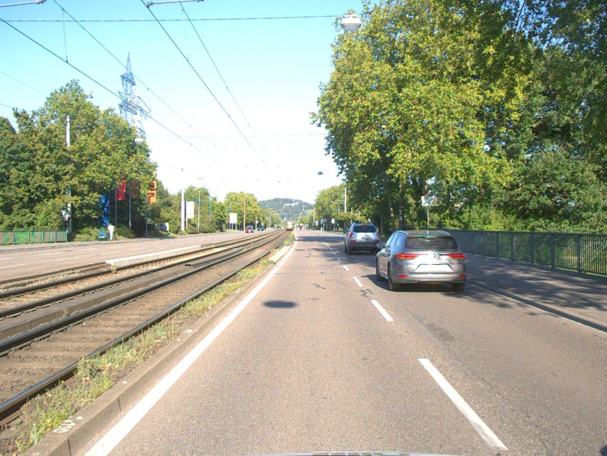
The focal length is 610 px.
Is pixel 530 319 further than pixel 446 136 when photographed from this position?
No

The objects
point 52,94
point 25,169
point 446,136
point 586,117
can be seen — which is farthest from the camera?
point 52,94

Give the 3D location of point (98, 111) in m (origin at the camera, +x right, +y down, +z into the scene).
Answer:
(-21.99, -11.84, 66.54)

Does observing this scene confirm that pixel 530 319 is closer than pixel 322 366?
No

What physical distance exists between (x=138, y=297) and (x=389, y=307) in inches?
242

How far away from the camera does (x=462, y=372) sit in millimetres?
6518

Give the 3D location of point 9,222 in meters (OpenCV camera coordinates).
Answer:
(-24.69, -0.42, 52.52)

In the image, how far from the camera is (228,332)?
29.0ft

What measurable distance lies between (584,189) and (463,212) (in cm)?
946

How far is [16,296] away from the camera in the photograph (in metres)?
15.1

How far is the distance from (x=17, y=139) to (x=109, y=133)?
1241 cm

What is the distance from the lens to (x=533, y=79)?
18.5m

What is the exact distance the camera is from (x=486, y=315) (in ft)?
35.1

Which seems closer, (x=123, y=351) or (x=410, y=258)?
(x=123, y=351)

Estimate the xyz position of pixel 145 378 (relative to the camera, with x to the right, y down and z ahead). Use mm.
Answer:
(-1467, 1337, 5790)

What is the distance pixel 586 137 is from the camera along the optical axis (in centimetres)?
2139

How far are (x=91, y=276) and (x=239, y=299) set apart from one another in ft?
30.5

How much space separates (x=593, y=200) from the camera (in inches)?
1816

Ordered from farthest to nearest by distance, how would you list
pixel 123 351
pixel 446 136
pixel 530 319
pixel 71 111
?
pixel 71 111, pixel 446 136, pixel 530 319, pixel 123 351

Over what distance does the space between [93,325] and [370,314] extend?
4972 millimetres

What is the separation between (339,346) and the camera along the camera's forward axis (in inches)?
310

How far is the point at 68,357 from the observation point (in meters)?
8.40

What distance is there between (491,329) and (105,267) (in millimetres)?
17878
